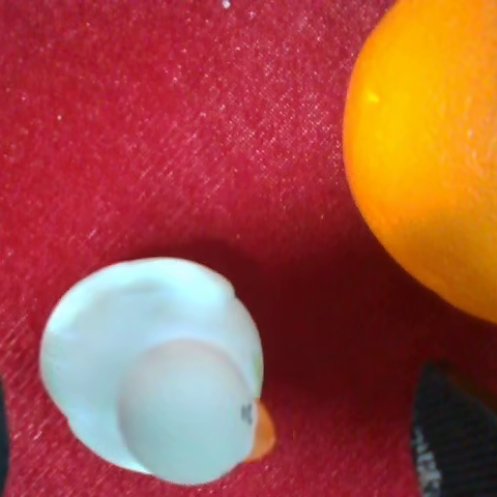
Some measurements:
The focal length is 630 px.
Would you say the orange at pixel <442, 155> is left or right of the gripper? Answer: right
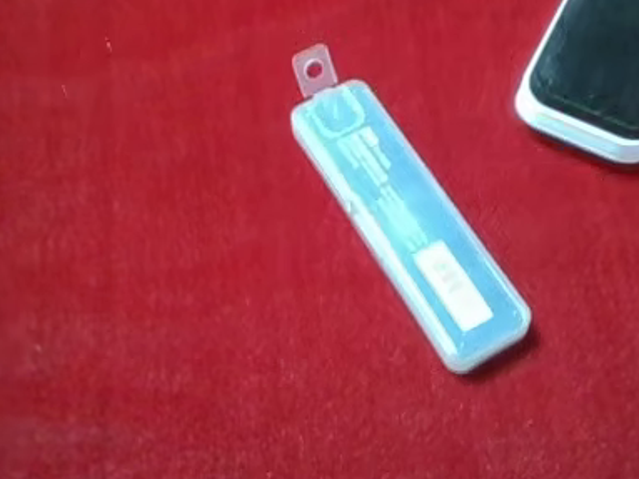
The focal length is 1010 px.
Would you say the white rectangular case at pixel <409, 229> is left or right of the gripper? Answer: right
